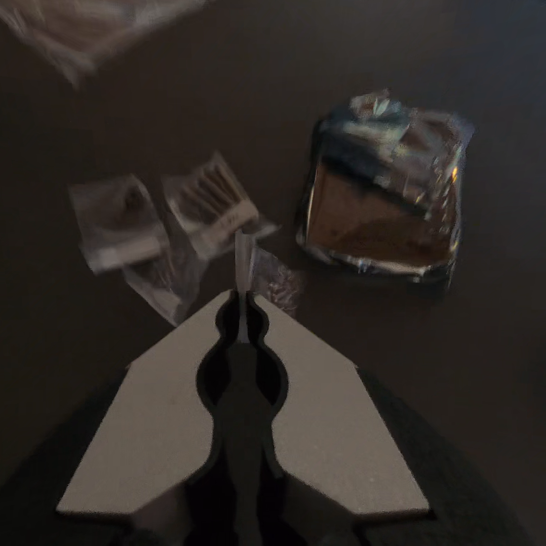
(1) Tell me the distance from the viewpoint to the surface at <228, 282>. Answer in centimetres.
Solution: Approximately 19.1 cm
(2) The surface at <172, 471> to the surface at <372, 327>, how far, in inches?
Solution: Approximately 5.3 in
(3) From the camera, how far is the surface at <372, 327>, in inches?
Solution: Approximately 7.2 in
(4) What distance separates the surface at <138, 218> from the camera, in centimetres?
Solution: Approximately 20.4 cm
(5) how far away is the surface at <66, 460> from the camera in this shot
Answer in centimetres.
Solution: Approximately 6.5 cm
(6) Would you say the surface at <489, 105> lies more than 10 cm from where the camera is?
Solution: Yes
